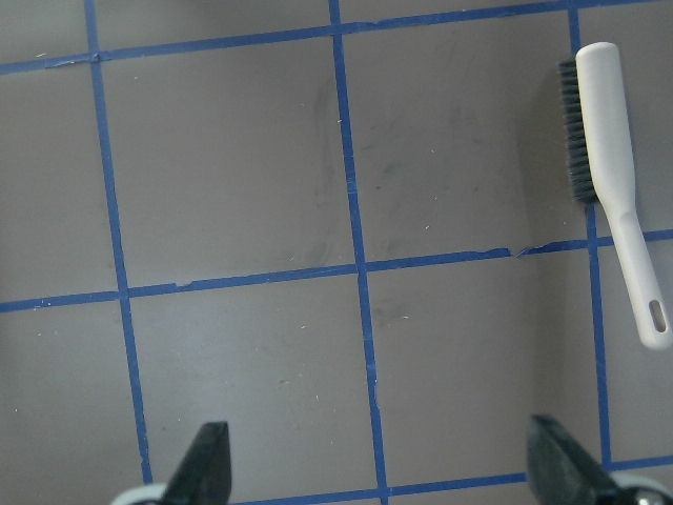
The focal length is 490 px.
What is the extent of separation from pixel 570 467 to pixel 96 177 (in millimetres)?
496

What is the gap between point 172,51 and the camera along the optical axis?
0.483 m

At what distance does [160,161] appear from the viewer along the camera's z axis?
49.0cm

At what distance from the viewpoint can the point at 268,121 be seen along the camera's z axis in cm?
48.8

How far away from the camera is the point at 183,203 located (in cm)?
49.3

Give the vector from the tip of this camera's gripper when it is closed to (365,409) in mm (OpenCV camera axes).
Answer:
(17, 104, 347)

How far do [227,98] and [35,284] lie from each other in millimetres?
274

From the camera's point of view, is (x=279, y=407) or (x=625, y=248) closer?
(x=625, y=248)

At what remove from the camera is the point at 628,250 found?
1.405ft

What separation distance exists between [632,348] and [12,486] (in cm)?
66.7

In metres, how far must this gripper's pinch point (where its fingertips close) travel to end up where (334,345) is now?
0.345

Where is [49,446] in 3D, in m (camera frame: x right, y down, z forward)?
(-0.302, 0.202, 0.509)

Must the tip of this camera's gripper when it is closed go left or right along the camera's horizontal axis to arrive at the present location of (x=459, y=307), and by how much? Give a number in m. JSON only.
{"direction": "right", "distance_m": 0.112}

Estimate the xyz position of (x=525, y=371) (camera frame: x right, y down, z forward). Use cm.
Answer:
(19.4, 12.2, 50.5)

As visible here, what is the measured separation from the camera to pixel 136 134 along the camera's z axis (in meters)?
0.488

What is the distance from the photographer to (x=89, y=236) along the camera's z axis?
0.495 m

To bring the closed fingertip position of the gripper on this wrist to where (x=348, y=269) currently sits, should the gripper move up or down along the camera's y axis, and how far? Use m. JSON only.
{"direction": "up", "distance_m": 0.042}

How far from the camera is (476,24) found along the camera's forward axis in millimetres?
481

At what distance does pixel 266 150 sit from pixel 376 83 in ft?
0.422

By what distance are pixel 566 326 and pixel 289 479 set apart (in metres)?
0.328

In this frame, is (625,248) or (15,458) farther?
(15,458)

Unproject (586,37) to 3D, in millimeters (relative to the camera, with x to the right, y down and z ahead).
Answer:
(246, -215, 481)

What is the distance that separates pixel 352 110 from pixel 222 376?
0.988 feet

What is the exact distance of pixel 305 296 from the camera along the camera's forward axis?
49.9cm

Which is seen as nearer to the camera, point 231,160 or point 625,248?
point 625,248
